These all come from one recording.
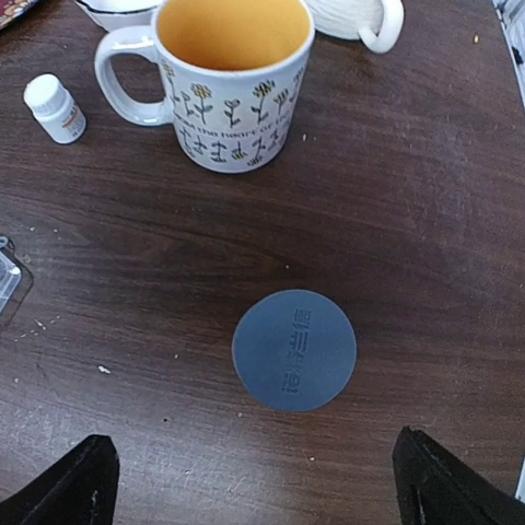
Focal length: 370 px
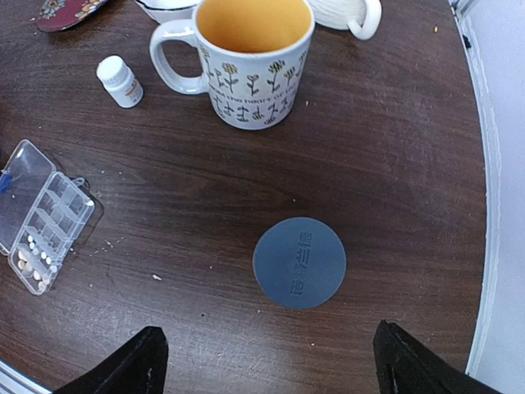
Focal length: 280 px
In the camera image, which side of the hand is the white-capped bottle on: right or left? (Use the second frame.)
Left

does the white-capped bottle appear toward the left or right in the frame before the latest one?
Left

